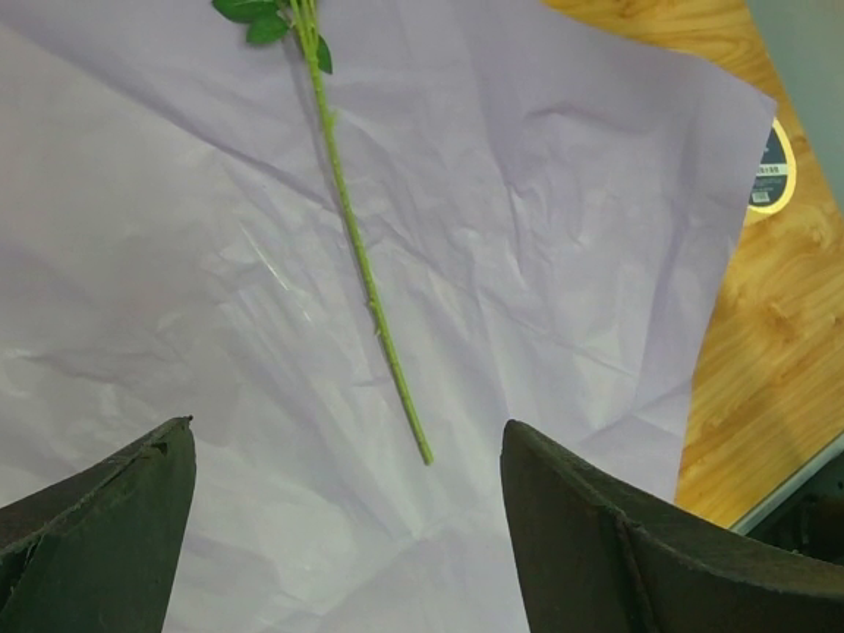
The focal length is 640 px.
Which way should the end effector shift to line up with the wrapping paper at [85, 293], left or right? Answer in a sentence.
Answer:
In this image, the wrapping paper at [85, 293] sits on the gripper's left.
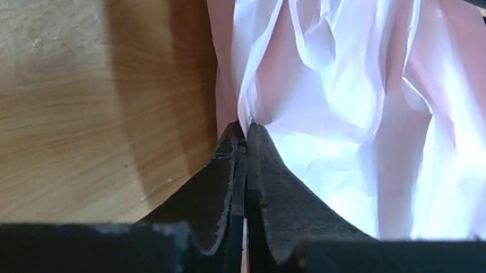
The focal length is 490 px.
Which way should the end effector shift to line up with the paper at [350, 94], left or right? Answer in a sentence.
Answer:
In this image, the paper at [350, 94] sits on the gripper's right.
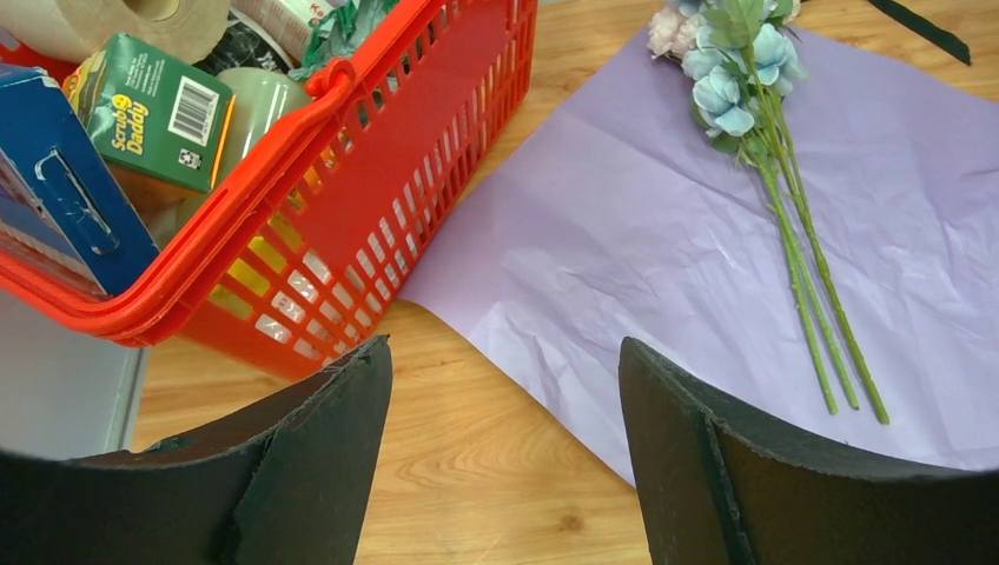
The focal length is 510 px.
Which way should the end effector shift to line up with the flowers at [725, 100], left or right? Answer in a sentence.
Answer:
In this image, the flowers at [725, 100] sits on the gripper's right.
